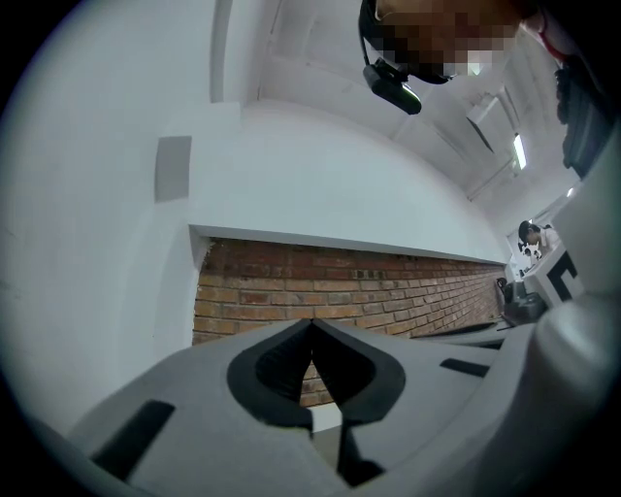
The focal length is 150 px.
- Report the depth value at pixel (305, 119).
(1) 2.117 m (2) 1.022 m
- 2
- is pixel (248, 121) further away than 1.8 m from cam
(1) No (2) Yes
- 1
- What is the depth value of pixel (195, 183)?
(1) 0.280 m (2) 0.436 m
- 2
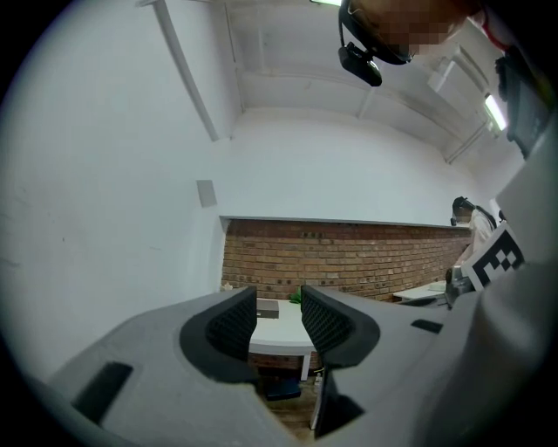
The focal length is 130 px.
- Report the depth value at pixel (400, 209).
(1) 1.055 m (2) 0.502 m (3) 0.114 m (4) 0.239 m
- 1
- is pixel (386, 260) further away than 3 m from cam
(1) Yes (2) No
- 2
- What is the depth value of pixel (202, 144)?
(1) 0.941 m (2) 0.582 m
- 1
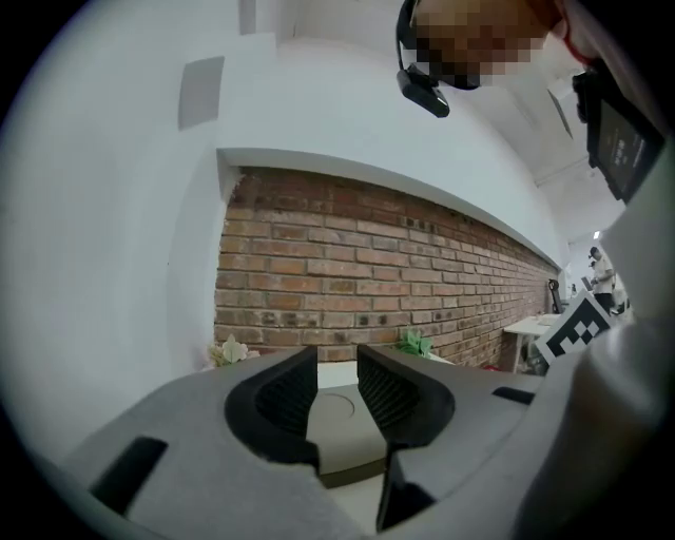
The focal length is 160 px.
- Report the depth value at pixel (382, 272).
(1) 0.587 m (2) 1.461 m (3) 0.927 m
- 1
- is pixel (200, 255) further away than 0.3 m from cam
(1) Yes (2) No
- 1
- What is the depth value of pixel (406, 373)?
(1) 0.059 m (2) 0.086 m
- 1
